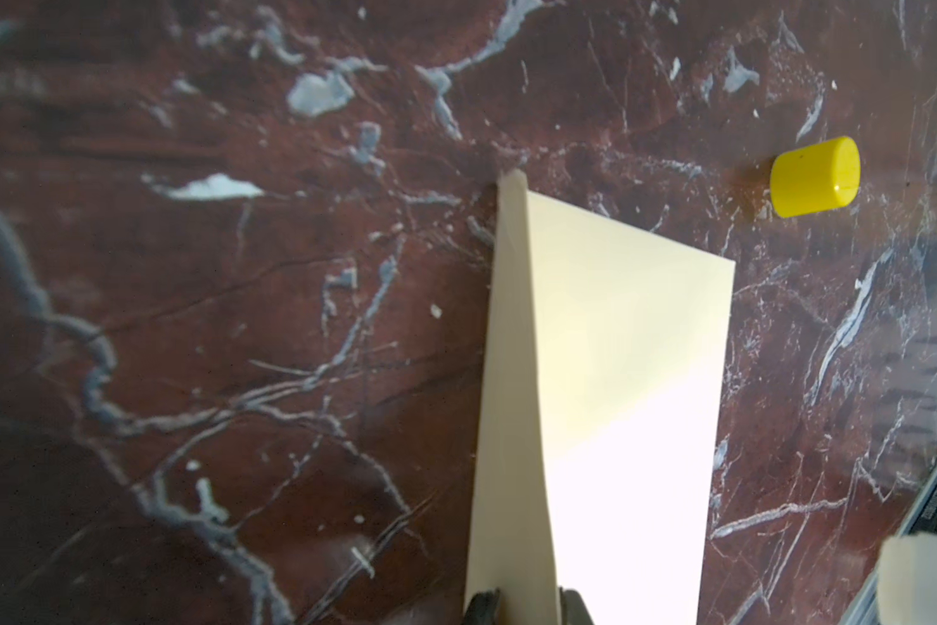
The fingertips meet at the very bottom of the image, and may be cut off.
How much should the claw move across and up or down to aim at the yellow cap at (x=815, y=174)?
right: 11.7 cm, up: 7.6 cm

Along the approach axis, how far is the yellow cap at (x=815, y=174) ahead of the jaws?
roughly 12.3 cm

